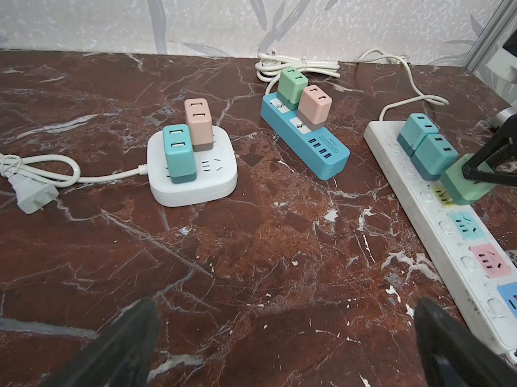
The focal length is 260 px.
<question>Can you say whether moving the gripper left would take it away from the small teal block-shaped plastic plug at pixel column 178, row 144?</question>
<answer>nope</answer>
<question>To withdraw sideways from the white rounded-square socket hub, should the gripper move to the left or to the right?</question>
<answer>right</answer>
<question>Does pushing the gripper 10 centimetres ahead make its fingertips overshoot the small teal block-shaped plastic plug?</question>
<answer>nope</answer>
